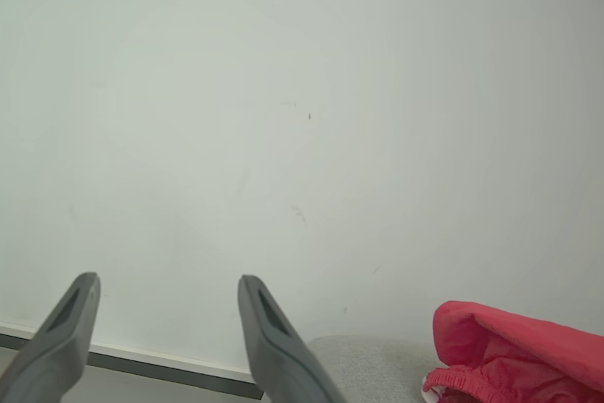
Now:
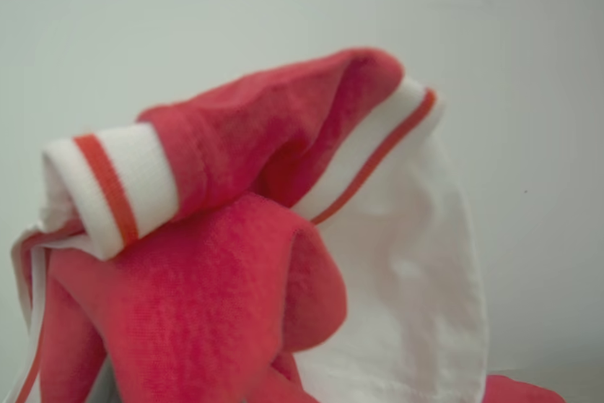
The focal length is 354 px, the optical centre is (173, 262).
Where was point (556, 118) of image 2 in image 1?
out of view
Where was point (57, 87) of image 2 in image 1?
out of view
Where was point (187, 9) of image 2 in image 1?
out of view
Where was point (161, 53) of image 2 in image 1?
out of view
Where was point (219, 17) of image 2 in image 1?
out of view
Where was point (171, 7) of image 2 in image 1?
out of view
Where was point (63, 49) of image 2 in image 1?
out of view
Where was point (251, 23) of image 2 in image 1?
out of view
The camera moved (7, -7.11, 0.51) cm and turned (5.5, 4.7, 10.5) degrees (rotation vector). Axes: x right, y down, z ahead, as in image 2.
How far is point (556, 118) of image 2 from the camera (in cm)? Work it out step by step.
In image 1: out of view, so can't triangulate
Depth by eye ≈ 55.2 cm
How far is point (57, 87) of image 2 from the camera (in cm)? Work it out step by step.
In image 1: out of view, so can't triangulate
Depth by eye ≈ 56.9 cm
